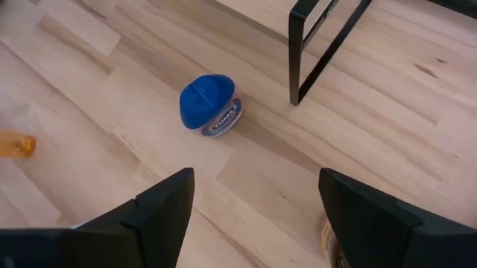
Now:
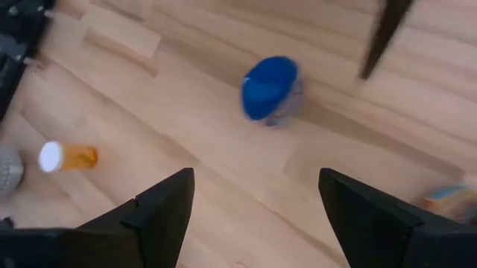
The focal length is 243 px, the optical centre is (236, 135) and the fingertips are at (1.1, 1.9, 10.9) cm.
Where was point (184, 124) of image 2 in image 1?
[130, 125]
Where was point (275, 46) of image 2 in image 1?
[223, 63]
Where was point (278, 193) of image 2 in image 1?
[212, 199]
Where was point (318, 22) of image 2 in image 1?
[261, 49]
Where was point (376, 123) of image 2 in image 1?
[300, 143]
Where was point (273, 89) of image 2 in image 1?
[206, 103]
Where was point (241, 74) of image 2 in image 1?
[187, 83]
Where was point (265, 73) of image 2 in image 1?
[201, 88]
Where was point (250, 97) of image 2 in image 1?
[185, 107]
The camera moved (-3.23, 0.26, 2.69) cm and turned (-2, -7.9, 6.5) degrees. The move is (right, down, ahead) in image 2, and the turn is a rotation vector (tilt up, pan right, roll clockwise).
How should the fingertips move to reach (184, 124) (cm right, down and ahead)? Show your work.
Match in image 1: (130, 125)
Lens distortion: small
With the camera's turn undone = (130, 125) rotated by (2, 7.9, -6.5) degrees = (167, 127)
Disparity in x = 167 − 184 = -17 px
Pixels from centre = 167 − 236 = -69 px
Depth = (focal length × move right − pixels from centre × move ahead) / disparity = (243 × (-3.23) − (-69) × 2.69) / (-17) = (-784.89 − (-185.61)) / (-17) = -599.28 / (-17) = 35.3 cm
Right of the camera = (x − centre x) × depth / focal length = (184 − 236) × 35.3 / 243 = -7.6 cm
Down from the camera = (y − centre y) × depth / focal length = (124 − 135) × 35.3 / 243 = -1.6 cm
From the fingertips = (right, down, depth) − fingertips = (-7.6, -1.6, 35.3) − (1.1, 1.9, 10.9) = (-8.7, -3.5, 24.4) cm
Between the fingers? no
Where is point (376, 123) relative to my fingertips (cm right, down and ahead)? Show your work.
Match in image 1: (300, 143)
Lens distortion: small
With the camera's turn undone = (300, 143) rotated by (2, 7.9, -6.5) degrees = (337, 125)
Disparity in x = 337 − 376 = -39 px
Pixels from centre = 337 − 236 = 101 px
Depth = (focal length × move right − pixels from centre × move ahead) / disparity = (243 × (-3.23) − 101 × 2.69) / (-39) = (-784.89 − 271.69) / (-39) = -1056.58 / (-39) = 27.1 cm
Right of the camera ≈ 15.8 cm
Down from the camera ≈ -1.3 cm
From the fingertips = (right, down, depth) − fingertips = (15.8, -1.3, 27.1) − (1.1, 1.9, 10.9) = (14.7, -3.2, 16.2) cm
Between the fingers? no
